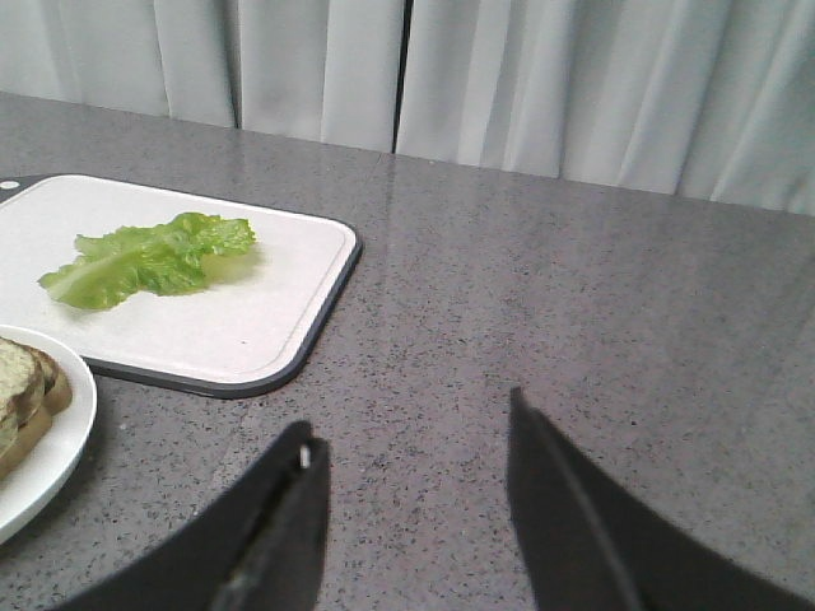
Suppose a toy car drives from the lettuce straight to the photo's right side. Does it have to cross the middle of the photo? Answer: yes
On which side of the lettuce, left or right as the camera sees it, should a brace go so it doesn't tip when the gripper pushes it sideways? Answer: left
